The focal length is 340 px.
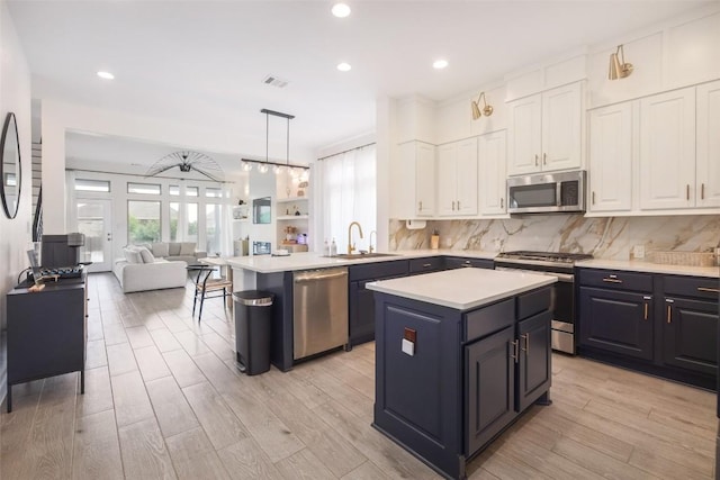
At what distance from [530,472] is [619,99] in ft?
10.5

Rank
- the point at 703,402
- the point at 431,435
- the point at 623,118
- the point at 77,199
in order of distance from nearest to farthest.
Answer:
the point at 431,435 < the point at 703,402 < the point at 623,118 < the point at 77,199

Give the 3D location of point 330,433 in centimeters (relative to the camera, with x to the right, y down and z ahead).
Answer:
(-18, 115, 201)

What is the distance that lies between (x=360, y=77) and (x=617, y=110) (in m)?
2.53

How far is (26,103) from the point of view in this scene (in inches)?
135

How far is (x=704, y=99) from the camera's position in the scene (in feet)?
8.72

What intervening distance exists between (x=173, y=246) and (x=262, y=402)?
8.38 m

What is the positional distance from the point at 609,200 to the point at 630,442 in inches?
82.1

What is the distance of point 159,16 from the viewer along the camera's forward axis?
269 centimetres

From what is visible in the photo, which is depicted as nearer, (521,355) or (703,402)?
(521,355)

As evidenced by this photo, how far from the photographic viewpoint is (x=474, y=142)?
4.20 m

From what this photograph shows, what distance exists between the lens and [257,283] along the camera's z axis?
3107 mm

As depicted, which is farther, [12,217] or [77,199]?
[77,199]

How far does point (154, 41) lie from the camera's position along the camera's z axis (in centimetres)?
304

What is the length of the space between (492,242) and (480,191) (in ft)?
2.28

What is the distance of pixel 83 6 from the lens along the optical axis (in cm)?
258

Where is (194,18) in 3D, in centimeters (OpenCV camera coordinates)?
(-133, -178, 272)

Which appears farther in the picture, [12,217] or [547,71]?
[547,71]

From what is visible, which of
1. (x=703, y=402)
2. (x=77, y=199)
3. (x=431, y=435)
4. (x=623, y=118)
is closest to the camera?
(x=431, y=435)

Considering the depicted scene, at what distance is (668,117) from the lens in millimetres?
2822

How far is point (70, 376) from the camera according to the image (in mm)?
2799

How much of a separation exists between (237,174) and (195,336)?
25.5 ft

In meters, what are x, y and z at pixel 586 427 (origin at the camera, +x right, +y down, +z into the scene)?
(1.36, 1.13, 2.04)
